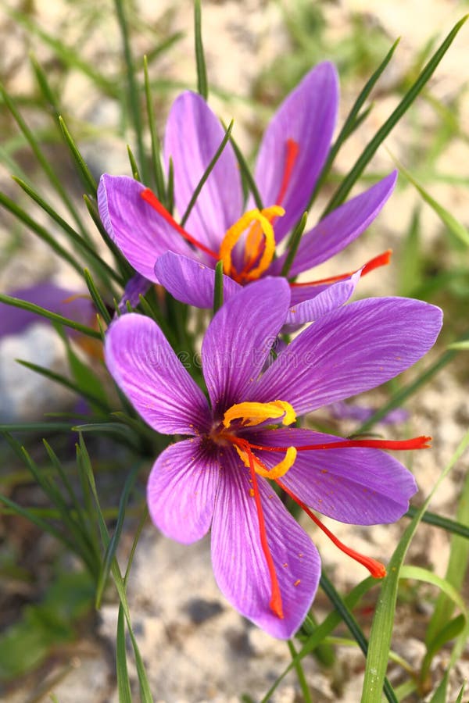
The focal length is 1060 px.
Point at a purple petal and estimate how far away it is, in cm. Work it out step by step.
Position in the image: (251, 556)
Endpoints: (224, 453), (291, 634)
Apparent span = sqrt((291 - 224)^2 + (634 - 453)^2) = 193 px
Actual span ≈ 3.0 cm
Depth = focal length * actual span / apparent span = 1060 * 3.0 / 193 = 16.5 cm
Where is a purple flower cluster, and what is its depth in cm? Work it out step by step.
Position in the image: (247, 364)
Endpoints: (200, 98), (286, 633)
Apparent span = sqrt((286 - 200)^2 + (633 - 98)^2) = 542 px
Actual span ≈ 8.7 cm
Depth = focal length * actual span / apparent span = 1060 * 8.7 / 542 = 17.0 cm
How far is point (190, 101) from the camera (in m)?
0.192
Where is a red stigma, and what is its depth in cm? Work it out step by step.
Position in the image: (352, 553)
Endpoints: (276, 482), (383, 577)
Apparent span = sqrt((383 - 276)^2 + (577 - 482)^2) = 143 px
Actual span ≈ 2.2 cm
Depth = focal length * actual span / apparent span = 1060 * 2.2 / 143 = 16.3 cm
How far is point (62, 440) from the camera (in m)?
0.240
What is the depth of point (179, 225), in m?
0.188
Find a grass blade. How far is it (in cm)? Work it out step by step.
Position in the image: (207, 173)
Endpoints: (180, 226), (234, 120)
Apparent span = sqrt((234 - 180)^2 + (226 - 120)^2) = 119 px
Actual span ≈ 1.9 cm
Depth = focal length * actual span / apparent span = 1060 * 1.9 / 119 = 16.9 cm
